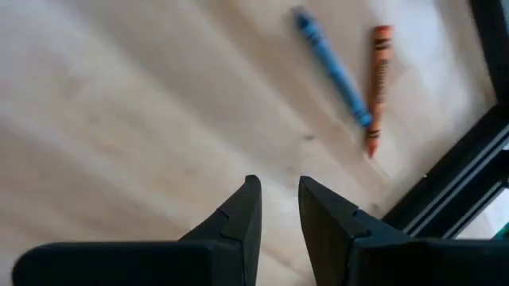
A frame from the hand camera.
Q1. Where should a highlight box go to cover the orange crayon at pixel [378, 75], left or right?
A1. right

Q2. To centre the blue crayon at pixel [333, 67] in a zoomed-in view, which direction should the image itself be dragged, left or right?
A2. left

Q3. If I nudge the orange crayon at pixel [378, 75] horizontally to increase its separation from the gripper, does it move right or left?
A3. right

